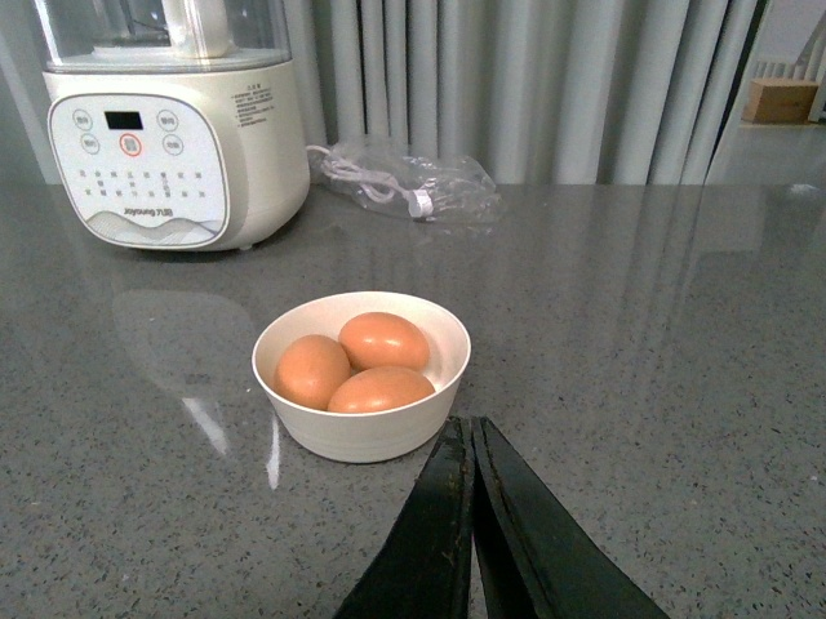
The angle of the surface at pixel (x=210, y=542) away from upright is 90°.
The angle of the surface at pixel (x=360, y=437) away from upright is 17°.
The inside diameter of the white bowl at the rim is 0.109 meters.
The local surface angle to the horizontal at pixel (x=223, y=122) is 81°.
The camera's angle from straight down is 60°.
